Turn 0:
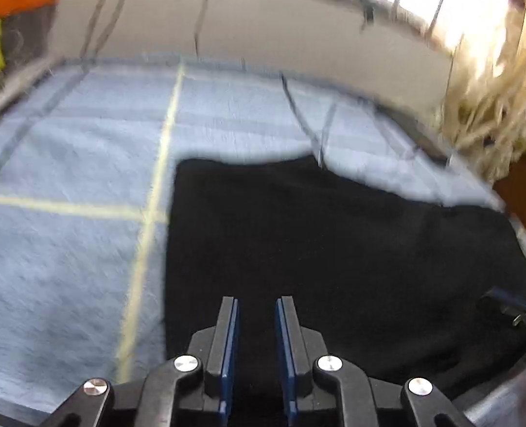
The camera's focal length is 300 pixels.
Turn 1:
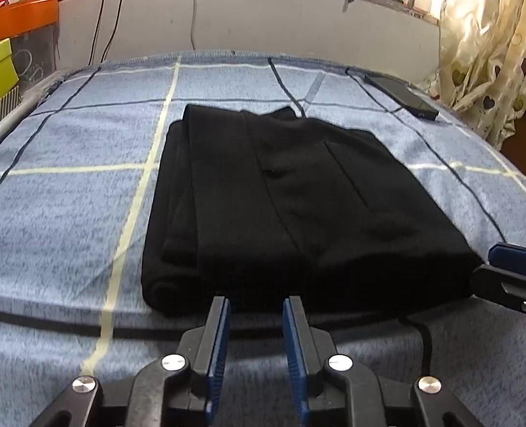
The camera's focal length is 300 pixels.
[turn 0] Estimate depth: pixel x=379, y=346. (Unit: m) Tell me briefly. The distance from the camera to pixel x=379, y=346 is 0.151 m.
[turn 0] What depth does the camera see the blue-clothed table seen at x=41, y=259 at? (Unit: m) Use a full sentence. Looking through the camera, the blue-clothed table seen at x=41, y=259 is about 0.147 m away.
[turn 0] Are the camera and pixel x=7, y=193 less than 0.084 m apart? no
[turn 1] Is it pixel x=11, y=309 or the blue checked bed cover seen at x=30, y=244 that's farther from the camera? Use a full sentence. Looking at pixel x=11, y=309 and the blue checked bed cover seen at x=30, y=244, the one further back is the blue checked bed cover seen at x=30, y=244.
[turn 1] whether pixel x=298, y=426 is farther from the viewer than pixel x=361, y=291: no
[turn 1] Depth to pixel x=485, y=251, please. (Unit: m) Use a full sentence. The estimated depth of pixel x=485, y=251 from the camera is 0.204 m.
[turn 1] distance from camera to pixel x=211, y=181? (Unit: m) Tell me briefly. The z-distance from the camera to pixel x=211, y=181 is 0.187 m.
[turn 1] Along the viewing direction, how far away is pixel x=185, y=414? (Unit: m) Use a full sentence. From the look of it, pixel x=185, y=414 is 0.060 m from the camera.
